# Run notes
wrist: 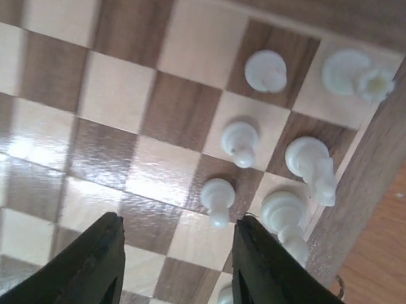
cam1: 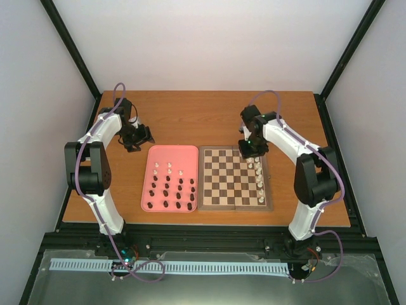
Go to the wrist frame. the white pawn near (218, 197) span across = 0.015 meters
